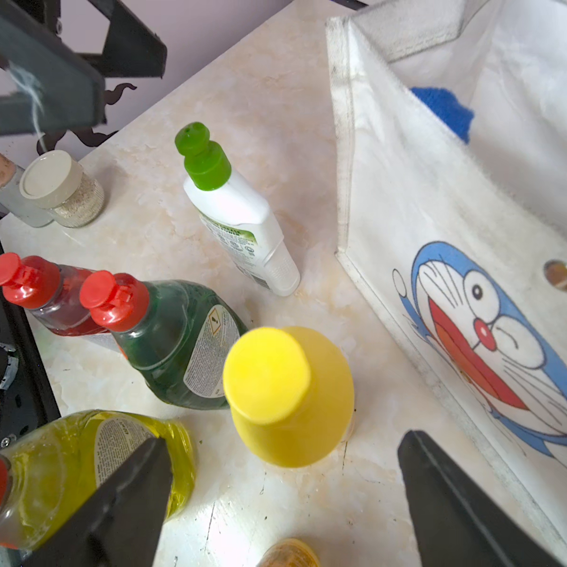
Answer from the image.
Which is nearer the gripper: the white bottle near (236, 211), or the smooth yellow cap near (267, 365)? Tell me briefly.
Nearer: the smooth yellow cap
